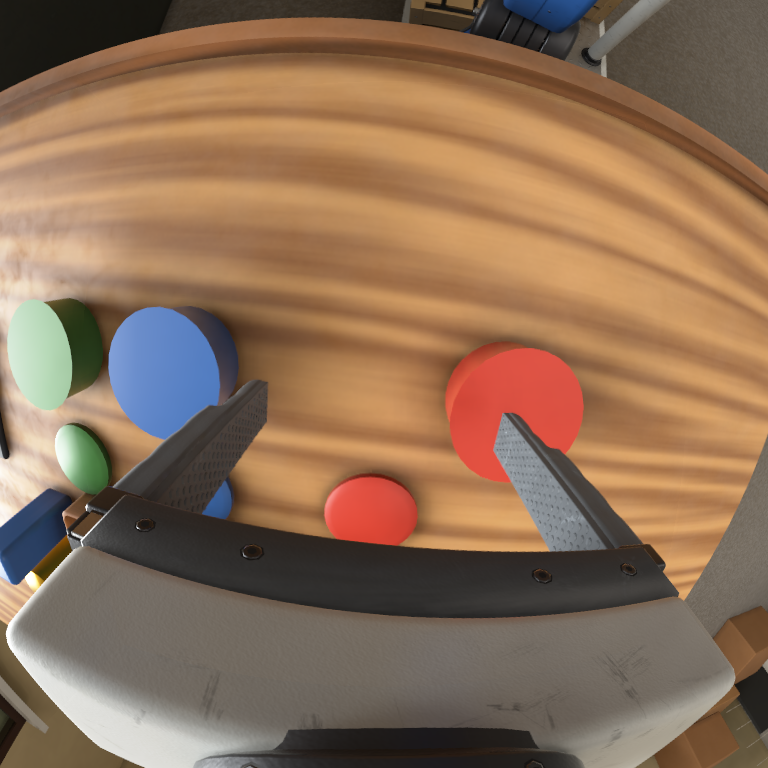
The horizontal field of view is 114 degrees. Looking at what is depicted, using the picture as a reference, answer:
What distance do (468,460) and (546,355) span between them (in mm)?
88

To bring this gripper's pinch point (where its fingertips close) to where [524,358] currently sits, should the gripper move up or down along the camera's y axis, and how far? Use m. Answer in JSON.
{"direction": "up", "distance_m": 0.035}

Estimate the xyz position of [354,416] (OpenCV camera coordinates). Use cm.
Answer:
(-2.3, 2.5, 30.1)

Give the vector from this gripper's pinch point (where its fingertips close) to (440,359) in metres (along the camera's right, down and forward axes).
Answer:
(0.042, -0.037, 0.081)

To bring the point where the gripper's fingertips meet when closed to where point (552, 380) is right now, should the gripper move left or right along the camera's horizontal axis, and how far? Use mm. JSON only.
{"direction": "right", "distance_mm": 112}

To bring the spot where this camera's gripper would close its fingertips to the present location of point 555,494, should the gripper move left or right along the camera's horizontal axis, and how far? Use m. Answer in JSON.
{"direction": "right", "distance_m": 0.065}

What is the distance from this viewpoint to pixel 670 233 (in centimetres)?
25.5

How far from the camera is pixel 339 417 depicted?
30.1 centimetres

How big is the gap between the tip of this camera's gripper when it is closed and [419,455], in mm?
114

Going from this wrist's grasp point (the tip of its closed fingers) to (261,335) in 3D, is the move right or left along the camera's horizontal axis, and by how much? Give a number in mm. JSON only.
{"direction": "left", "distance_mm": 94}

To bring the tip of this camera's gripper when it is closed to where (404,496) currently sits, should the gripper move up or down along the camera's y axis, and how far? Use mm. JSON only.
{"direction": "down", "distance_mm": 74}

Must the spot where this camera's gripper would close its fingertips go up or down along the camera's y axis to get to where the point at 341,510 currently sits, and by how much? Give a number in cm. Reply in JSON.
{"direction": "down", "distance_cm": 8.7}

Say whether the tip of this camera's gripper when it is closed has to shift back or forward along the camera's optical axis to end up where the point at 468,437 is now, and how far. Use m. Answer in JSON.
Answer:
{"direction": "forward", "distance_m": 0.044}

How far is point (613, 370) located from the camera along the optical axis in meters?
0.290

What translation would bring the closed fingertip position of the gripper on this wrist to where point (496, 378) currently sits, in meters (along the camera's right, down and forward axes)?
(0.072, -0.022, 0.033)

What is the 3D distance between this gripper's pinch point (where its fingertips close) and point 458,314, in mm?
114

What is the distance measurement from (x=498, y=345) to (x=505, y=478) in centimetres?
9.6

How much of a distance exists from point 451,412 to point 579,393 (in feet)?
0.303

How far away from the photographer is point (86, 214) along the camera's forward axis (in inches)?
9.81

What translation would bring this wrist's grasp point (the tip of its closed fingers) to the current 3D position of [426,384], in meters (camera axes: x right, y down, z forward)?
(0.032, -0.018, 0.086)
